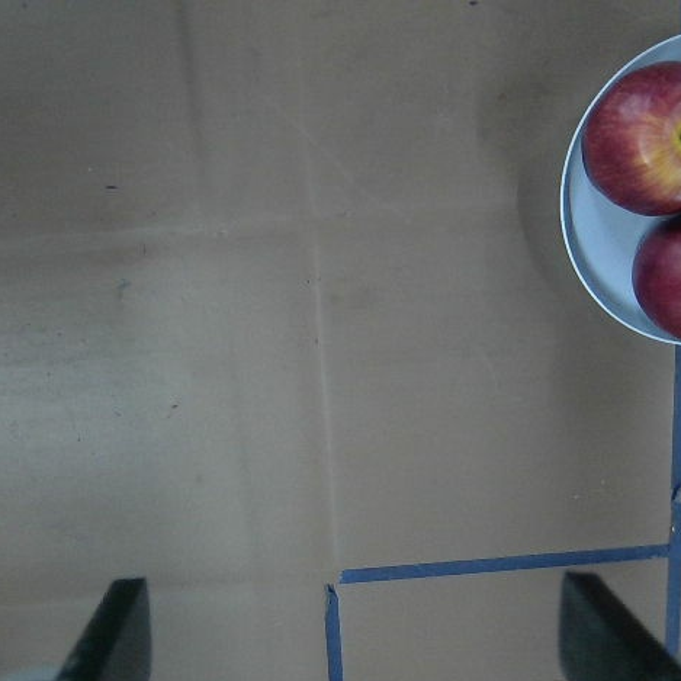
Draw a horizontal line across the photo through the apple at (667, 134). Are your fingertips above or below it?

below

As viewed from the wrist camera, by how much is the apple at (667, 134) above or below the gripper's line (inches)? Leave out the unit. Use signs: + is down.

-5.8

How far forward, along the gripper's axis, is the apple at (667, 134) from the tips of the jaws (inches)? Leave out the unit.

7.6

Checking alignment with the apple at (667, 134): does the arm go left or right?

right

